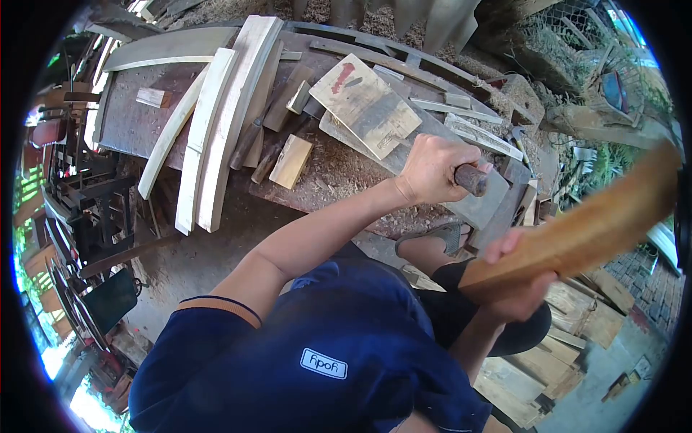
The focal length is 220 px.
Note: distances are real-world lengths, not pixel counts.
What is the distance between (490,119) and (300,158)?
0.55m

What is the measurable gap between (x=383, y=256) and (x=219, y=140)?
1084mm

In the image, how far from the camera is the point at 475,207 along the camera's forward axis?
18.15 inches

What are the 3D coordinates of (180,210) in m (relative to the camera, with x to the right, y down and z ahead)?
(-0.540, -0.025, 0.540)

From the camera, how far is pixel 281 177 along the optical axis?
532 mm

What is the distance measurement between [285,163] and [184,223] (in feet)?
1.30

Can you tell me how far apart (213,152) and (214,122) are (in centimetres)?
7.9

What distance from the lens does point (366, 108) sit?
377mm

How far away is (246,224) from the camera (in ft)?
4.06

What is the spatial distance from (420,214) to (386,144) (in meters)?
0.28

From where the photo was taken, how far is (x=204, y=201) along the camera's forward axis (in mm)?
526

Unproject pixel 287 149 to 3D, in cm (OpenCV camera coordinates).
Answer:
(-15.8, -16.8, 50.8)

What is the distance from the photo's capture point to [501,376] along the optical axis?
2.604 ft

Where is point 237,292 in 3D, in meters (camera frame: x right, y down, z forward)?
(-0.113, 0.072, 0.189)

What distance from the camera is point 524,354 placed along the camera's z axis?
0.76 m

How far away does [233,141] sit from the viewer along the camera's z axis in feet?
1.57

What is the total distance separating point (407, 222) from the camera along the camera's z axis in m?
0.62

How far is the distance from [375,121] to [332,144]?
0.19 m
